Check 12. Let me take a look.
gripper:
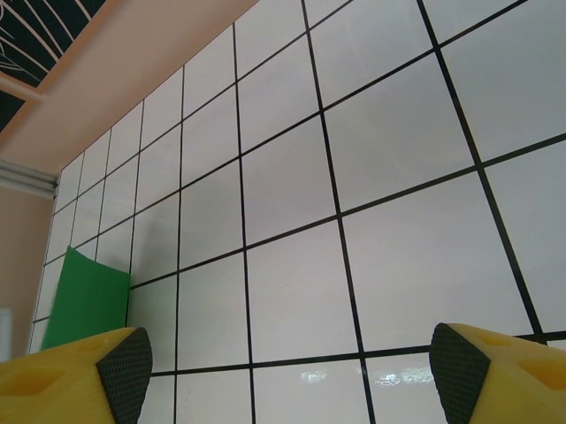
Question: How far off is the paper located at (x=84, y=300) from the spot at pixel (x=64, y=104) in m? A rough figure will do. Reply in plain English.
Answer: Roughly 0.36 metres.

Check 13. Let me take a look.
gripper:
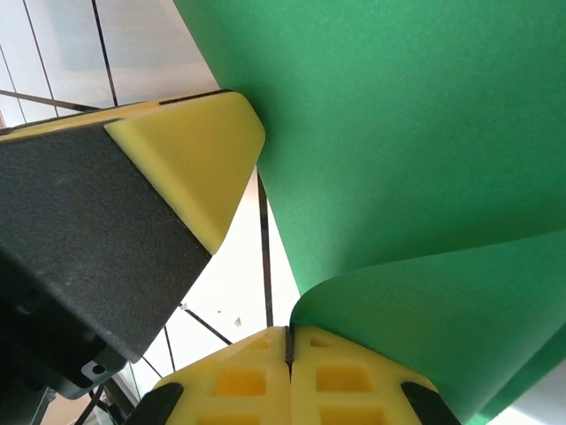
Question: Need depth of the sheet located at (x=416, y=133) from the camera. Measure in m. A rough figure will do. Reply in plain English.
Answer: That's 0.07 metres.

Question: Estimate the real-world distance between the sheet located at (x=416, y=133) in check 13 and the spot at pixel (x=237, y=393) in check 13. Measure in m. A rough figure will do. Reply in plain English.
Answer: I'd say 0.06 metres.

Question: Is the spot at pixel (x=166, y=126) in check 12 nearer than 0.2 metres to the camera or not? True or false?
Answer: False

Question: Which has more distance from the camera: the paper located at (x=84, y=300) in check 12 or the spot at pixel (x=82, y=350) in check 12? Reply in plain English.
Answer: The farther one is the paper located at (x=84, y=300) in check 12.

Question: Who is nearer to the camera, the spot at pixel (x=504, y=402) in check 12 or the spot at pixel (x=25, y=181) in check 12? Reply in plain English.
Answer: The nearer one is the spot at pixel (x=504, y=402) in check 12.

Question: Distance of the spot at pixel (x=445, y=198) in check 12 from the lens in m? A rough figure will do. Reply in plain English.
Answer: It's roughly 0.22 metres from the lens.

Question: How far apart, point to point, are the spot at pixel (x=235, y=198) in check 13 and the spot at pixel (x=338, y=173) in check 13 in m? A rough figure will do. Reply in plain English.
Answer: Just about 0.03 metres.

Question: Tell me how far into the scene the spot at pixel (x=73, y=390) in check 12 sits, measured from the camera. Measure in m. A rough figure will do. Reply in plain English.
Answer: It's about 0.06 metres away.

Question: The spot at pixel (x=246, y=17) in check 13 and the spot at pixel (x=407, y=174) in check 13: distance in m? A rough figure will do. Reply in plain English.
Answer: I'd say 0.06 metres.

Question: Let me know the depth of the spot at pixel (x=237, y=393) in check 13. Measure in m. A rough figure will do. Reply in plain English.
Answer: About 0.07 metres.

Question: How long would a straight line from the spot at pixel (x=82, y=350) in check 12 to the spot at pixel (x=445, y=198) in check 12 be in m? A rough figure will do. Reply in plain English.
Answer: The distance is about 0.21 metres.

